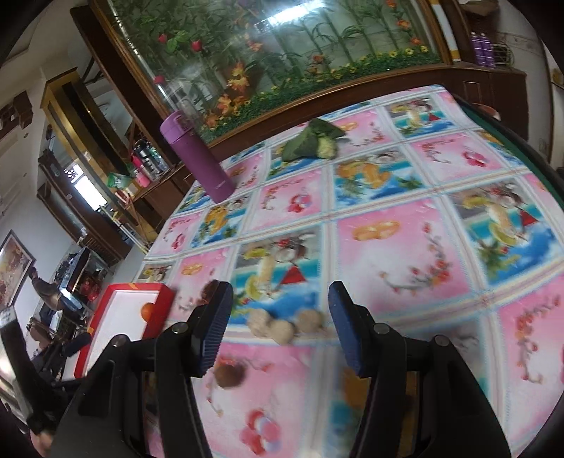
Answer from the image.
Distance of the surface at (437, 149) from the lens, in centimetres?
Roughly 25.9 centimetres from the viewpoint.
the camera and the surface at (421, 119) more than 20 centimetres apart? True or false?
True.
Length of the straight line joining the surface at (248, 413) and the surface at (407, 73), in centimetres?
Best guess: 137.9 centimetres.
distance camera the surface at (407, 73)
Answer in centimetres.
Close to 76.5 centimetres.
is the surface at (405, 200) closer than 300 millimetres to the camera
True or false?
True.
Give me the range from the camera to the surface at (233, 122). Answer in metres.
Roughly 1.248 metres from the viewpoint.
